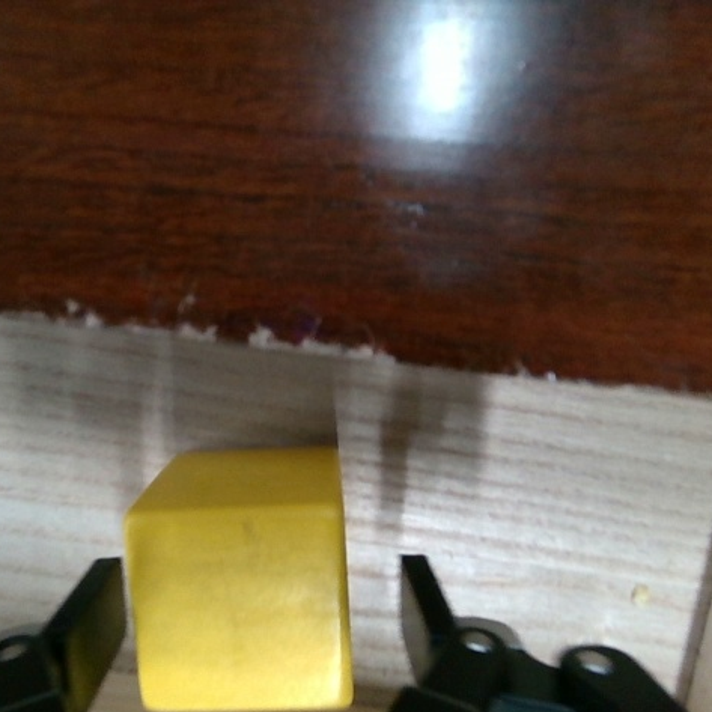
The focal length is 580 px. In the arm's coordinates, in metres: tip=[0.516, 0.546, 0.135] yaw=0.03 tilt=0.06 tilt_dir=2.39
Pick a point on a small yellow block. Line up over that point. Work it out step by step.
Small yellow block: at (234, 535)
Spot straight below the gripper: (261, 575)
Offset right in the image ≈ -0.001 m
Offset up in the image ≈ 0.026 m
Image right, in the arm's axes = (cos(yaw), sin(yaw)) = (cos(0.03), sin(0.03)) = (1.000, 0.030)
Image up, in the arm's axes = (-sin(yaw), cos(yaw)) = (-0.030, 1.000)
Move = offset right × image right + offset up × image up = -0.001 × (1.000, 0.030) + 0.026 × (-0.030, 1.000) = (-0.002, 0.026) m
Target = tip + move = (0.516, 0.546) + (-0.002, 0.026) = (0.514, 0.572) m
Length of the move = √((-0.002)² + 0.026²) = 0.026 m
Lined up before the move (within 0.02 m)? 0.026 ≥ 0.02, so no
